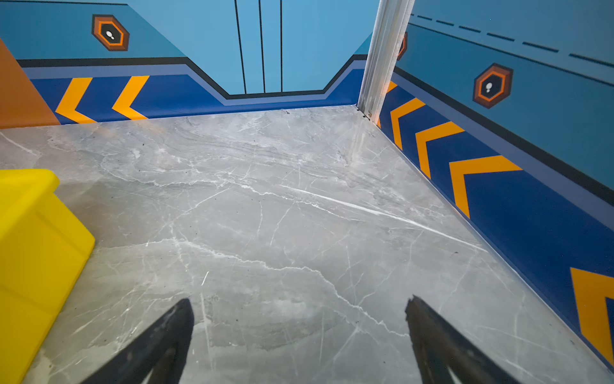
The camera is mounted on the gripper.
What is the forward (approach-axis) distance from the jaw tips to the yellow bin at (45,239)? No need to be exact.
0.06m.
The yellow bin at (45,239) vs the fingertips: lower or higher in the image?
Higher.
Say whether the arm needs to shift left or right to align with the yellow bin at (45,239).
Left.
